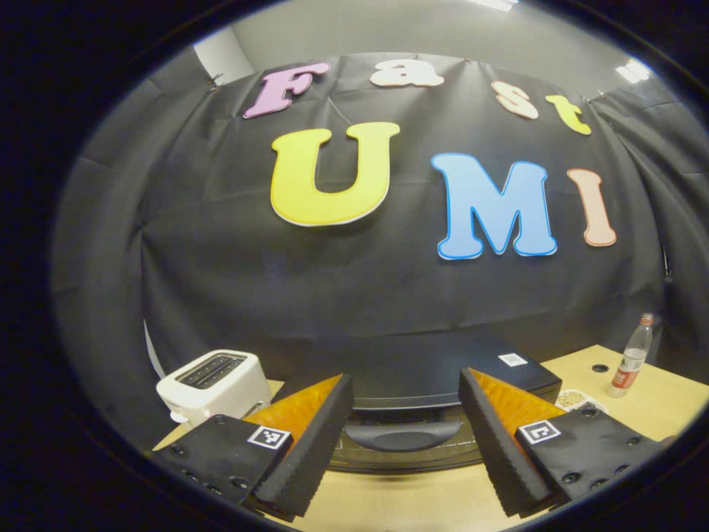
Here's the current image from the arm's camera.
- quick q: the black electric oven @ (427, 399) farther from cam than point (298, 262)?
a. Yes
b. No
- b.
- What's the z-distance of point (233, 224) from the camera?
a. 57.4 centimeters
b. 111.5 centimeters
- a.
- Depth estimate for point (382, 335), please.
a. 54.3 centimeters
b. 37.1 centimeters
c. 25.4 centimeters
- a.
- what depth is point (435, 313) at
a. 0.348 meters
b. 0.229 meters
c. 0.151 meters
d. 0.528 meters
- d.
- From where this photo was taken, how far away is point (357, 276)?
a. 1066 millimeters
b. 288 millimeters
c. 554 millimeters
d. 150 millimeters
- c.
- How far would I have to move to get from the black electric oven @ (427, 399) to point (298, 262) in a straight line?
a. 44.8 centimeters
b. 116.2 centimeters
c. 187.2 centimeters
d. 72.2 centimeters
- a.
